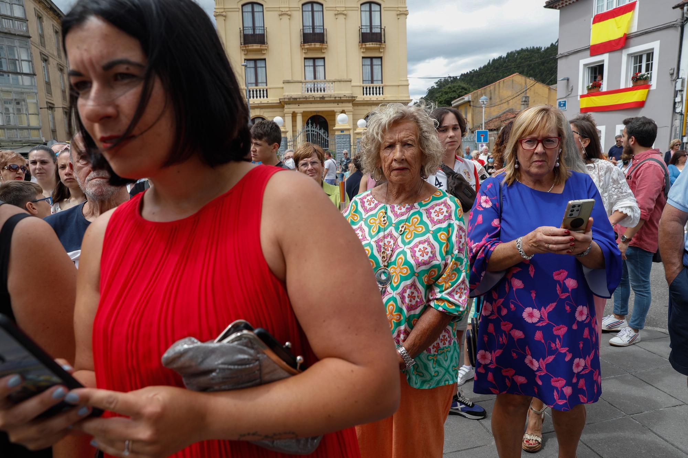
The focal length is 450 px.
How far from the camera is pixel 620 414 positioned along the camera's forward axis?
3441 millimetres

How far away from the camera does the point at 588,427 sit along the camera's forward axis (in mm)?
3303

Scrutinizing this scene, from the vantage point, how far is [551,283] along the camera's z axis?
2.50 m

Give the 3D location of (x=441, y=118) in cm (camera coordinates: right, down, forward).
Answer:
(98, -112, 457)

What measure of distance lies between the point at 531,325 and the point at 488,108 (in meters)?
37.9

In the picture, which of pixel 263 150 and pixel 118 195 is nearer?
pixel 118 195

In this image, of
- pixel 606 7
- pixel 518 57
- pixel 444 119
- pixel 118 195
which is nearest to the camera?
pixel 118 195

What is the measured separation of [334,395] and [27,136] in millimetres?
33343

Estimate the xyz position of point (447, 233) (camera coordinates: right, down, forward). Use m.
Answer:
(0.54, 0.03, 2.37)

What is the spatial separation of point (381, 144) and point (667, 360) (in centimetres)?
375

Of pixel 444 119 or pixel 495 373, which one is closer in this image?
pixel 495 373

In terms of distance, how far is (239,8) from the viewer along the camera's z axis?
1160 inches

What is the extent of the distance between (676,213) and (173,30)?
298cm

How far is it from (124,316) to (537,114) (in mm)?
2435

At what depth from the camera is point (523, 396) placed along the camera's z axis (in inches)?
103

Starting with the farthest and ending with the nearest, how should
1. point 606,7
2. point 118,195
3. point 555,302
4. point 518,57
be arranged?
1. point 518,57
2. point 606,7
3. point 118,195
4. point 555,302

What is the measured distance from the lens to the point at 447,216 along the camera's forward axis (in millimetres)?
2420

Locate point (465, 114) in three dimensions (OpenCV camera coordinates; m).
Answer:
(10.76, -10.14, 40.03)

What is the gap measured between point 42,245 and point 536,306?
231 centimetres

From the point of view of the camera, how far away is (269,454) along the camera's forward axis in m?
1.04

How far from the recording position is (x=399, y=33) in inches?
1185

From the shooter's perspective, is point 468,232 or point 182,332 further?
point 468,232

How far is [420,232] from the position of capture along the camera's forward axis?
2.38m
